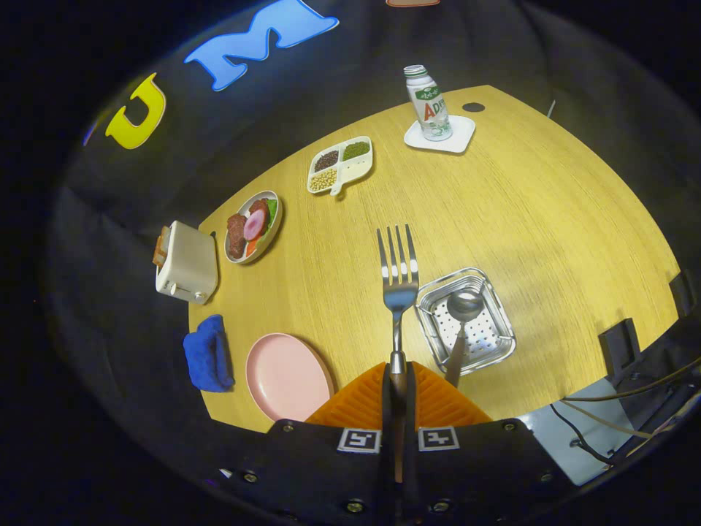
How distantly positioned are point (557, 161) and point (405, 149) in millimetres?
308

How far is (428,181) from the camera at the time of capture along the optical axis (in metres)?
0.380

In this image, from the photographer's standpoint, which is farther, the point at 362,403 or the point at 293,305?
the point at 293,305

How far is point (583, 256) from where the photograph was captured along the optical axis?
0.199 m

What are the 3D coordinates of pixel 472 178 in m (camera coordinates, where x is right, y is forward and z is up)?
(0.194, 0.337, 0.165)

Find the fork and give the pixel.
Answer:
(396, 281)

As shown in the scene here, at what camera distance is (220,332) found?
18.57 inches

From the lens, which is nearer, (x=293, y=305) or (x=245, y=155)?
(x=293, y=305)

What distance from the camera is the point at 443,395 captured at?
91mm

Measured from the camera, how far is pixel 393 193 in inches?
15.99

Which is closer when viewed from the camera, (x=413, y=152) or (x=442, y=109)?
(x=442, y=109)

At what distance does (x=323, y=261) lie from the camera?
0.419 metres

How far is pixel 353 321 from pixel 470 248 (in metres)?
0.204

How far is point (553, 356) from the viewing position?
0.589ft

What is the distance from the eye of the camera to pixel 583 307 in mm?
179

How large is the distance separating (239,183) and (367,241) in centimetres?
57.8

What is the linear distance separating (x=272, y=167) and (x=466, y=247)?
688 mm

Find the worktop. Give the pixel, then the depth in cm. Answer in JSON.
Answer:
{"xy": [548, 211], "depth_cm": 24.9}

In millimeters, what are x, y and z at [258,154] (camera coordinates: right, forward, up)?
(-293, 613, 366)
